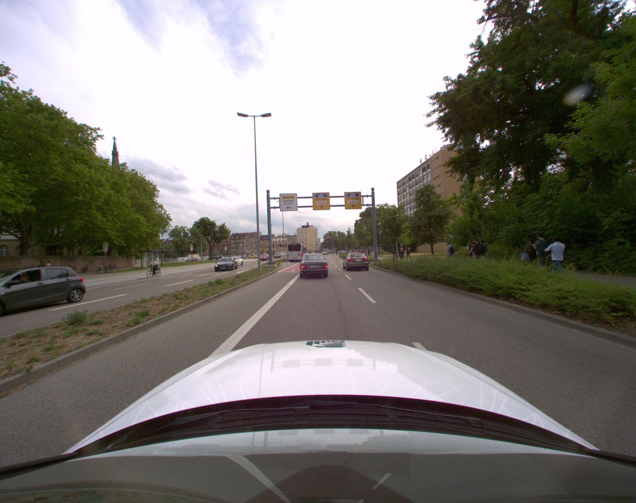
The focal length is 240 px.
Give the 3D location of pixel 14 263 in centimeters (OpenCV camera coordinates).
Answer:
(-2815, 122, 2175)

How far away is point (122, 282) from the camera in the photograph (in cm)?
1936

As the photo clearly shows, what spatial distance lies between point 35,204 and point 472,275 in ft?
105

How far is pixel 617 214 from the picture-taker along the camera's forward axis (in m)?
8.91

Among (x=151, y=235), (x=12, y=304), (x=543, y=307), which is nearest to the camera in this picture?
(x=543, y=307)

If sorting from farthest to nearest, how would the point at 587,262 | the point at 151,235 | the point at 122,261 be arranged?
1. the point at 122,261
2. the point at 151,235
3. the point at 587,262

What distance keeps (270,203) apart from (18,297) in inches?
703

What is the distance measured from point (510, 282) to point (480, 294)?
980mm

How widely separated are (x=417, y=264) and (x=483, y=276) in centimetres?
462

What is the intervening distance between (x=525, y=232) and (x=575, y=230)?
243cm

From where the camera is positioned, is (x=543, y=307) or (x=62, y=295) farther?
(x=62, y=295)

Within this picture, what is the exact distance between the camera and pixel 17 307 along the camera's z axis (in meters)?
7.58

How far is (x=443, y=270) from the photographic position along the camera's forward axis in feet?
30.7

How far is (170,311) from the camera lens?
589 cm

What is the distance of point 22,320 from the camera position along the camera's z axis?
645 cm

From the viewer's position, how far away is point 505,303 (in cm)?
597

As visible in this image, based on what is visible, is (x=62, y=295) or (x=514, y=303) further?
(x=62, y=295)

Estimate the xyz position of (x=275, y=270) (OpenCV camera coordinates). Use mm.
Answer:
(-3702, 1605, 18834)

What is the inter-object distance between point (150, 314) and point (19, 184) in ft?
65.6

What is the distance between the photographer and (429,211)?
120ft

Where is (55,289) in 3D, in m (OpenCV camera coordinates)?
(-9.78, 1.43, 8.70)

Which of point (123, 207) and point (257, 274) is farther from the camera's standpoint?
point (123, 207)

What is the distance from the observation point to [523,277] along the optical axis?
627cm
